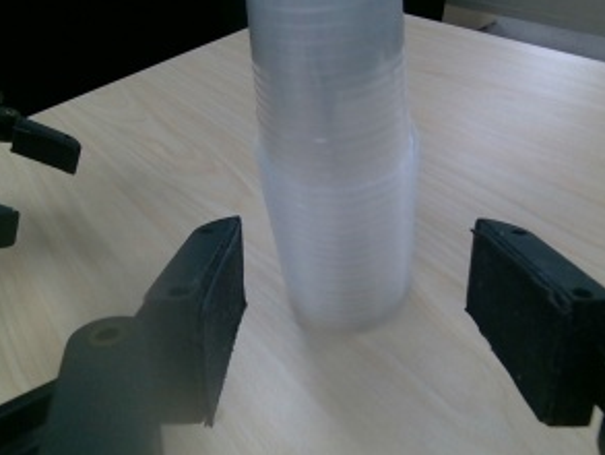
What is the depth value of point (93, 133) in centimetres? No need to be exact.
43
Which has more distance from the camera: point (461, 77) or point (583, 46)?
point (583, 46)
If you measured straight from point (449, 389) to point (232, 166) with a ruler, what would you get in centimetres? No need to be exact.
23
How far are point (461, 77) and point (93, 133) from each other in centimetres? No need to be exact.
35
